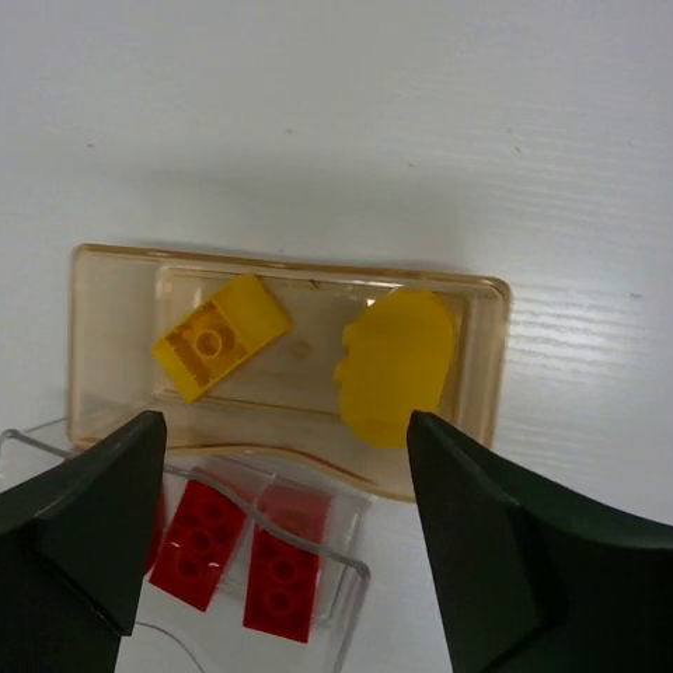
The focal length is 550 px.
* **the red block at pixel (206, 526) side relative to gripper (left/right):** left
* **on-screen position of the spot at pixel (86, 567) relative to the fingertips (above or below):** below
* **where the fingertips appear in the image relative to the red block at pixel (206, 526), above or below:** above
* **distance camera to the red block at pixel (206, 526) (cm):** 25.3
